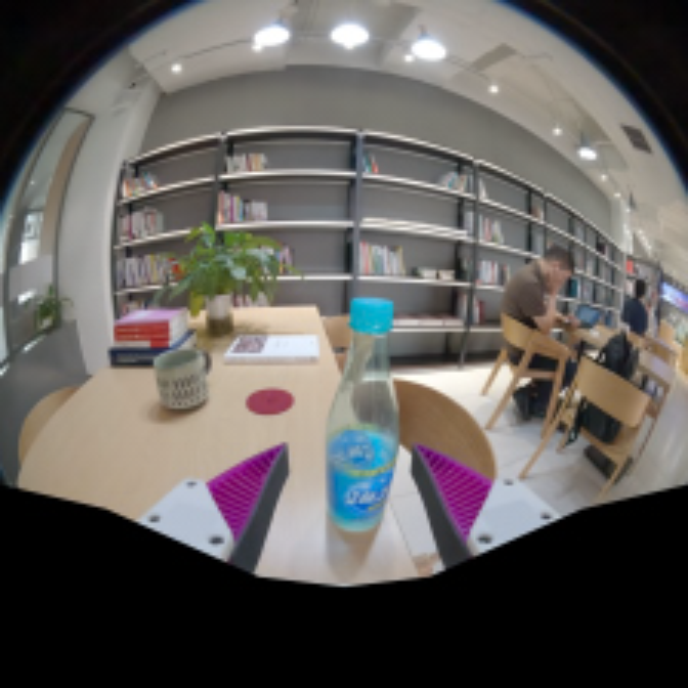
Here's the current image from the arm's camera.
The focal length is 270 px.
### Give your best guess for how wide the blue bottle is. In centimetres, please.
5.1 cm

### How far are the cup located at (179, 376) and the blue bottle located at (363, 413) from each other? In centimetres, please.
34.7 cm

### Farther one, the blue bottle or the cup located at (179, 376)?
The cup

